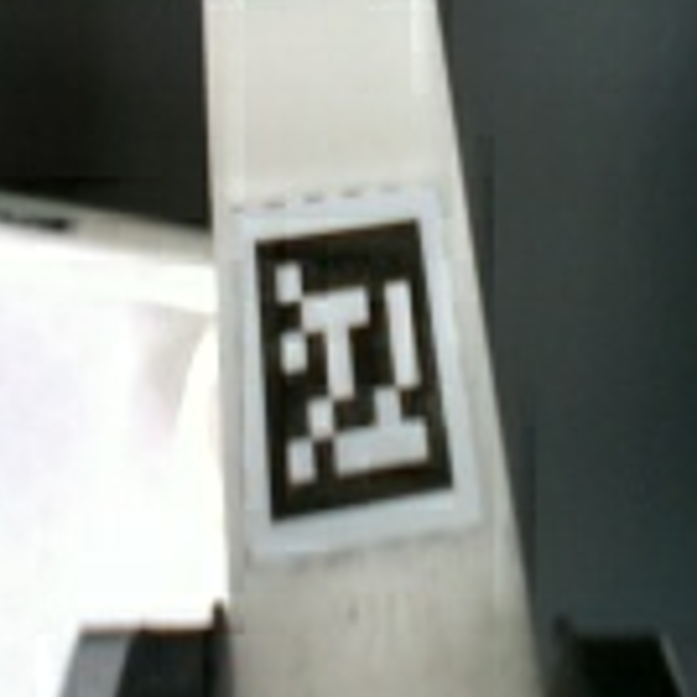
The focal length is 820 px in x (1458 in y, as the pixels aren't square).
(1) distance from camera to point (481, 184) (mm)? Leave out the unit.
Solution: 229
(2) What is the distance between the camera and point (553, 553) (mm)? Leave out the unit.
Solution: 242
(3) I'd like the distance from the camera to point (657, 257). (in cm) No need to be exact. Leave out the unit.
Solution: 24
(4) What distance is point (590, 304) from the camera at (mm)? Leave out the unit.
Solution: 237
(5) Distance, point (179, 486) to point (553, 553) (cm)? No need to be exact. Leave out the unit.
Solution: 11
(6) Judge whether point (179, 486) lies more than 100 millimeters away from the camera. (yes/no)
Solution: yes
